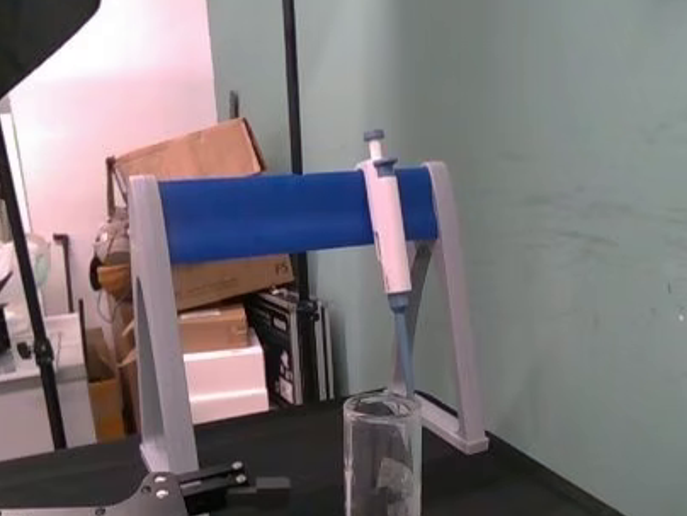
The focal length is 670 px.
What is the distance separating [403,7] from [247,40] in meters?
1.01

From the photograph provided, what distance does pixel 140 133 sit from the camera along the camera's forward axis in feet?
8.45

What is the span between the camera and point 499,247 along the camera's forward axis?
3.579ft

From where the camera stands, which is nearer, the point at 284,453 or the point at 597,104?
the point at 284,453

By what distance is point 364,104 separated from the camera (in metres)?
1.47

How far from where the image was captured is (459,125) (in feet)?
3.80

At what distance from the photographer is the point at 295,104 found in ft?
3.62

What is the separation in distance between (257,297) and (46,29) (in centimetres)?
91.3

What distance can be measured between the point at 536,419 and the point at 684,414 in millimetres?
285

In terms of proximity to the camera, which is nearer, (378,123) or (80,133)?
(378,123)

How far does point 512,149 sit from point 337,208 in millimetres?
518

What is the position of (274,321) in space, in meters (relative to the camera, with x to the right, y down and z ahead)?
(-0.181, 0.167, 1.752)

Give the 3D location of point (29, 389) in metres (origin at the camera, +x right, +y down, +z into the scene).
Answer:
(-0.532, 0.222, 1.112)

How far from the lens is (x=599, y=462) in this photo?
931mm

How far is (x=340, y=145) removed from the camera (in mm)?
1602

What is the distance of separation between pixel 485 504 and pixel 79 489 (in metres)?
0.36

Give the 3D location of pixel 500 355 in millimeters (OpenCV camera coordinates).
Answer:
(265, 164, 1121)

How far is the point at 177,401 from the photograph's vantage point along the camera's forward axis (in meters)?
0.52

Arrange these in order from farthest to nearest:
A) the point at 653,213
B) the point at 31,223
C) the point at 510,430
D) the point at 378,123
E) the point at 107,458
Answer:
the point at 31,223 > the point at 378,123 > the point at 510,430 > the point at 653,213 > the point at 107,458

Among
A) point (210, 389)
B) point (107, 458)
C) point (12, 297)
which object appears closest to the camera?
point (107, 458)

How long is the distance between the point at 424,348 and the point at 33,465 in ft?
2.75

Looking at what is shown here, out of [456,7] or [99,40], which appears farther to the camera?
[99,40]

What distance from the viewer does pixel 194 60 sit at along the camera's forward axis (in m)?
2.61
